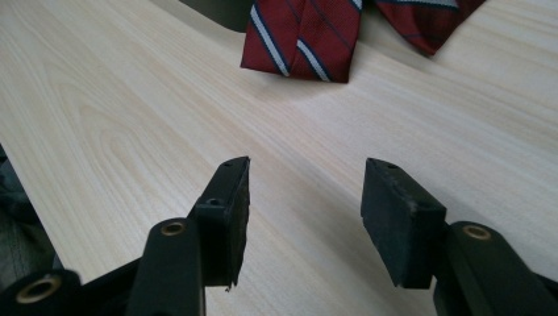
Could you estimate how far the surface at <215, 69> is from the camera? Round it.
Roughly 0.20m
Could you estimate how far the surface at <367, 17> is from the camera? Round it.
Roughly 0.17m
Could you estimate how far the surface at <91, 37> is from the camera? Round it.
Roughly 0.26m
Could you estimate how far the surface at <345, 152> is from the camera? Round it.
Roughly 0.15m
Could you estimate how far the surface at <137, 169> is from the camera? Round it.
Roughly 0.19m
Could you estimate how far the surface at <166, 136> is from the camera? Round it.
Roughly 0.19m
